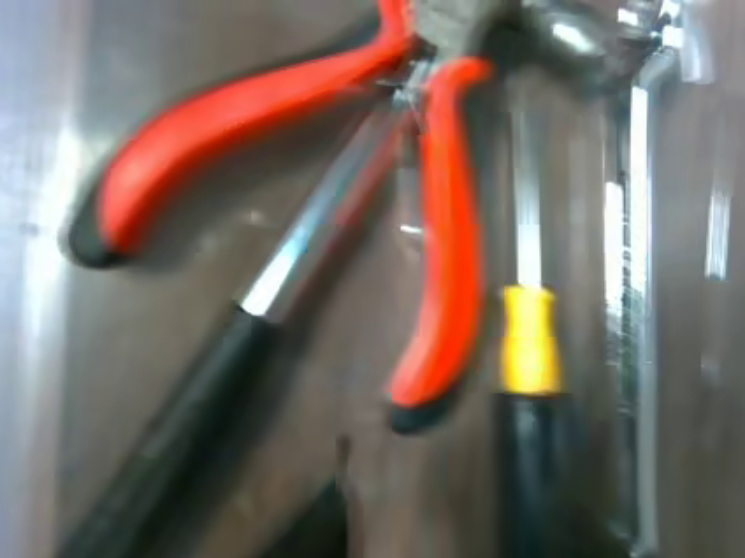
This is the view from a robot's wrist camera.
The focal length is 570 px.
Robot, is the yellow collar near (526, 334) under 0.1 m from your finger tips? yes
